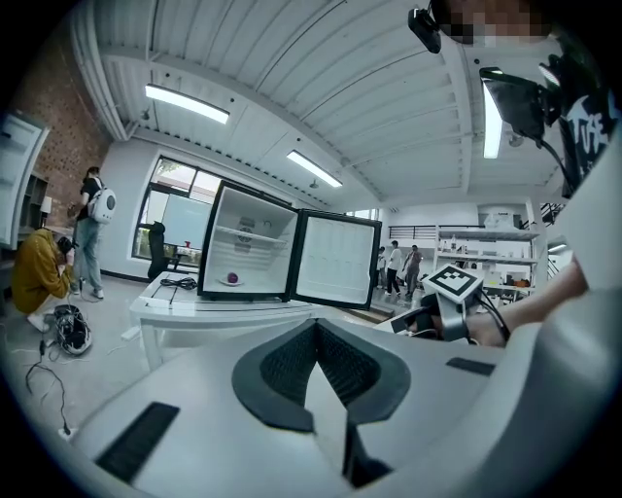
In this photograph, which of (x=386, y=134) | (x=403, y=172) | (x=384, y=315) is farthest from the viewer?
(x=384, y=315)

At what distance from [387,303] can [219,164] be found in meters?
4.975

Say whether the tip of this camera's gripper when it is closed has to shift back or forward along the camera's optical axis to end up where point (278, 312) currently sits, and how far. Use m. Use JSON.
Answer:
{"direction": "forward", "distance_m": 0.475}

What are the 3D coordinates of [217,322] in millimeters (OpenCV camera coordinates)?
(-320, 249, 412)

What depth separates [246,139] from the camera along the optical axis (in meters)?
2.145

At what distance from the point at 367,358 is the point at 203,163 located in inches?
154.07

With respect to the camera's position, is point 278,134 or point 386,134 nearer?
point 386,134

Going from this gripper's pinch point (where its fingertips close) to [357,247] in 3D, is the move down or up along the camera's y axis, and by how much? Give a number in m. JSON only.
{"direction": "up", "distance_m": 0.057}

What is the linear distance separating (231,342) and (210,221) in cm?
56.4

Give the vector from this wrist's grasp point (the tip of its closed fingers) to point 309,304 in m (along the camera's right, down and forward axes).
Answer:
(-0.024, 0.248, 0.642)

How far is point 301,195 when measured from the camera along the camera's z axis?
405.1cm

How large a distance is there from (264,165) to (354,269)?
3.283 metres

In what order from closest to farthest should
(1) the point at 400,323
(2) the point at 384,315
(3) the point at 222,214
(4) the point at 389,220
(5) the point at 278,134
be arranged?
(1) the point at 400,323
(3) the point at 222,214
(5) the point at 278,134
(2) the point at 384,315
(4) the point at 389,220

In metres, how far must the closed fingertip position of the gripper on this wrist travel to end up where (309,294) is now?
0.588

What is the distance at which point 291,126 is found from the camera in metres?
1.651

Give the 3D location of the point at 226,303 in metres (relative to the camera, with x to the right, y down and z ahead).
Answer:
(-0.354, 0.231, 0.537)

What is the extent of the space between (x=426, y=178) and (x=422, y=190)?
499 millimetres

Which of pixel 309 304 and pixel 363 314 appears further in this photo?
pixel 363 314

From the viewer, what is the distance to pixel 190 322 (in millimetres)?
356

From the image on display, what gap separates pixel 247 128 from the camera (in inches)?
74.14

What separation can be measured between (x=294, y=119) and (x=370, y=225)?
1999 mm

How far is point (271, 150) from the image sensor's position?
2.414 metres

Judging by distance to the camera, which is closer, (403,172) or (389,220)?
(403,172)

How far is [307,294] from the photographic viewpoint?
67.3cm

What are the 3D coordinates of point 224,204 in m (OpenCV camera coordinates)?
(-0.433, -0.216, 0.648)

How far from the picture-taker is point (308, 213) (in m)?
0.731

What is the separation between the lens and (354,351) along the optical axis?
6.8 cm
